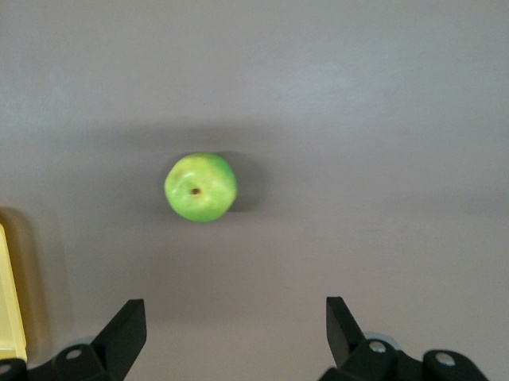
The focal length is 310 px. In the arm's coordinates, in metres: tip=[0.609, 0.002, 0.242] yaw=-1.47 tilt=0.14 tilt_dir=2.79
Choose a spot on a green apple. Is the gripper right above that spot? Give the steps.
Green apple: pixel (200, 184)
Going straight down, the gripper lands at: (258, 191)
Offset right in the picture ≈ -0.060 m
Offset up in the picture ≈ 0.024 m
Picture right, in the arm's axes = (cos(yaw), sin(yaw)) = (cos(-1.47), sin(-1.47)) = (0.101, -0.995)
Picture up, in the arm's axes = (-sin(yaw), cos(yaw)) = (0.995, 0.101)
Move = offset right × picture right + offset up × picture up = -0.060 × (0.101, -0.995) + 0.024 × (0.995, 0.101) = (0.018, 0.062) m
Target = tip + move = (0.609, 0.002) + (0.018, 0.062) = (0.627, 0.064) m
Distance to move = √(0.018² + 0.062²) = 0.065 m
Lined up (within 0.02 m)? 0.065 ≥ 0.02, so no
